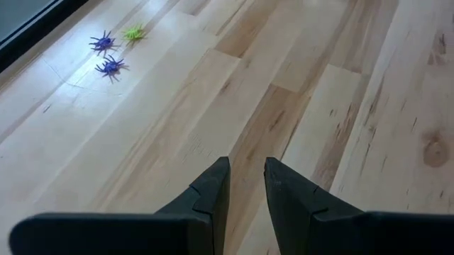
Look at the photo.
Starting from the centre of the picture, which direction leads away from the purple spider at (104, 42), left or right? -> right
If this image is rotated 90 degrees counterclockwise, would the purple spider end up above or below the gripper? -> below
